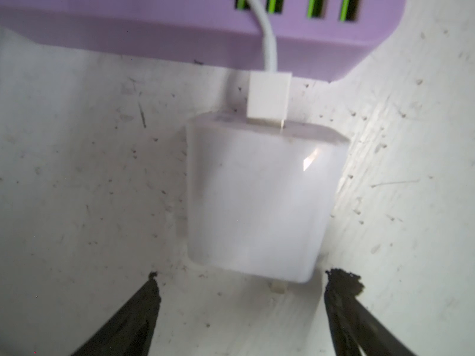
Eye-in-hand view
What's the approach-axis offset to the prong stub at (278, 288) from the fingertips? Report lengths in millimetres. Close to 6 mm.
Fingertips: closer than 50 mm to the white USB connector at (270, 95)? no
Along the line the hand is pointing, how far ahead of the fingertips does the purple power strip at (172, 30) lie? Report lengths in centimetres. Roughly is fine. Estimated 2 cm.
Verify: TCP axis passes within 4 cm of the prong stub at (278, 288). yes
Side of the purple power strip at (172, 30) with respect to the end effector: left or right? Pretty sure it's left.
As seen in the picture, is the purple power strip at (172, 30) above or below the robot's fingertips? In the picture, the purple power strip at (172, 30) is above the robot's fingertips.
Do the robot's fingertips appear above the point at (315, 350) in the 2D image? Yes.
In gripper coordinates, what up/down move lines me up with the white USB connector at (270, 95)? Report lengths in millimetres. Move 80 mm up.
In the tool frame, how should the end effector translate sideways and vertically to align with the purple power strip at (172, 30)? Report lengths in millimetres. Go 22 mm left and 98 mm up.
